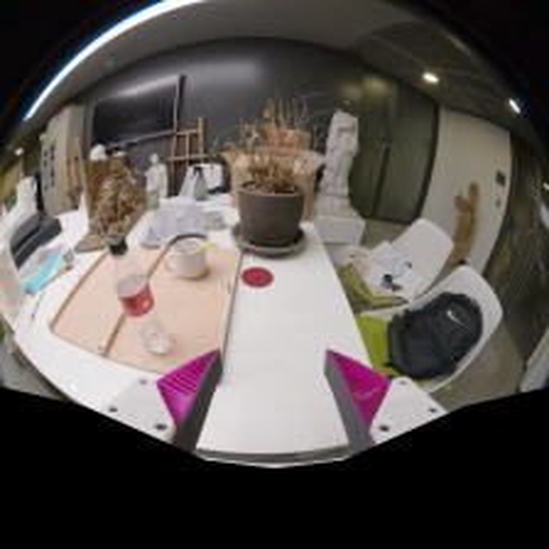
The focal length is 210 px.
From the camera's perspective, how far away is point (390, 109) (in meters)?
2.08

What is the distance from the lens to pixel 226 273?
60.7 centimetres

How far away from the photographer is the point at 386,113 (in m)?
2.18

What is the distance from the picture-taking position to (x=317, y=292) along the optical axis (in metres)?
0.58

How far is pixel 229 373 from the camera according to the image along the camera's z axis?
36.5 cm

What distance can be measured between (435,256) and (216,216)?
1166 mm

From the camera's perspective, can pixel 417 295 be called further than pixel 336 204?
No

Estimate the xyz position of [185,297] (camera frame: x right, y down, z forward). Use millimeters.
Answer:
(-231, 62, 509)

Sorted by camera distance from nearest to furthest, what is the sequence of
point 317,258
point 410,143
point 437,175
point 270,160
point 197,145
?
1. point 270,160
2. point 317,258
3. point 197,145
4. point 410,143
5. point 437,175

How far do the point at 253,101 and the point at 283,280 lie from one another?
2.46 m

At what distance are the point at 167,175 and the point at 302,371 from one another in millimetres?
2825

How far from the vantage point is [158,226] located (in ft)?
2.66

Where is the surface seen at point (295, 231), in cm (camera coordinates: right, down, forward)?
(6.6, -14.0, 71.1)

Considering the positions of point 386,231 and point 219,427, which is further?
point 386,231

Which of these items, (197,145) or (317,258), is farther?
(197,145)

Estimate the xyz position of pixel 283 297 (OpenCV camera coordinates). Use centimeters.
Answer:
(1.9, 6.3, 54.9)

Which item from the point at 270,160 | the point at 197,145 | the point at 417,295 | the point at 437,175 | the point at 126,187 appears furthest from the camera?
the point at 437,175

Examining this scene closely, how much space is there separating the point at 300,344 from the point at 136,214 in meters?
0.94

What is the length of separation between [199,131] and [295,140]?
209.6 cm

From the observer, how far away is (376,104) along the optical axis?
82.49 inches

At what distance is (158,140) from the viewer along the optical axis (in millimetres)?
2023

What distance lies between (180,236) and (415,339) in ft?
3.33

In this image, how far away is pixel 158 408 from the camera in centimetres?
6.9
